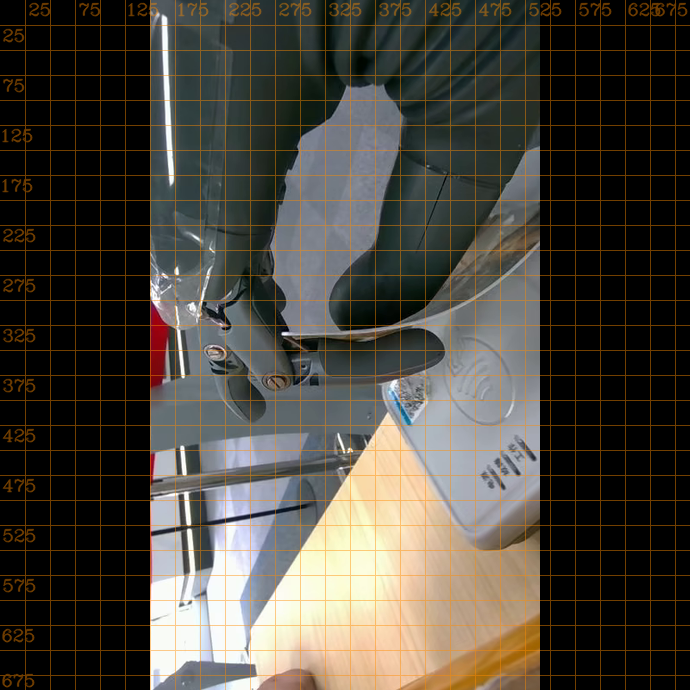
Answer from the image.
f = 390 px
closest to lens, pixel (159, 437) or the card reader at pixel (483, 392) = The card reader at pixel (483, 392)
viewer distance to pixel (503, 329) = 5.3 inches
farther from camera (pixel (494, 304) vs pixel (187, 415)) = Pixel (187, 415)
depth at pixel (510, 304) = 5.2 inches
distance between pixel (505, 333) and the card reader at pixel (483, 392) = 0.9 inches
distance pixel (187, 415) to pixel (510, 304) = 42.9 inches
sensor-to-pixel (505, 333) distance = 5.3 inches
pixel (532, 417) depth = 4.8 inches
